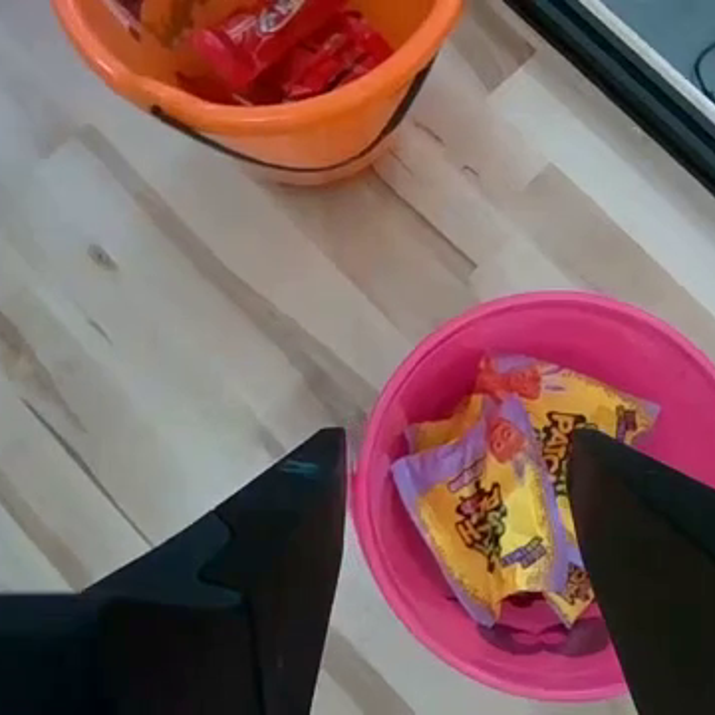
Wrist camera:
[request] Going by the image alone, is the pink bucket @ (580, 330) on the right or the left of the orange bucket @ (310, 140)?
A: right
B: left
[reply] A
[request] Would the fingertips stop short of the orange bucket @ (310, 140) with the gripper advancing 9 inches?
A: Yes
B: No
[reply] B
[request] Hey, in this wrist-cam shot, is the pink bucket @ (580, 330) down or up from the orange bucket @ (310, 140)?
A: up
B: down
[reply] B
